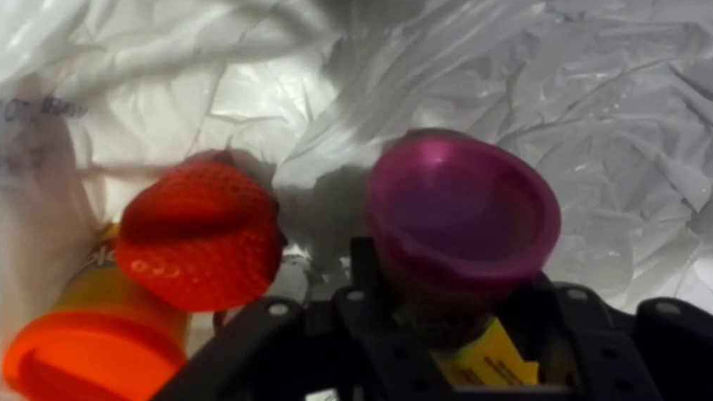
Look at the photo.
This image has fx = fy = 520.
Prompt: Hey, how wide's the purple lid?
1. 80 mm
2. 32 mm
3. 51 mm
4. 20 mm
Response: 3

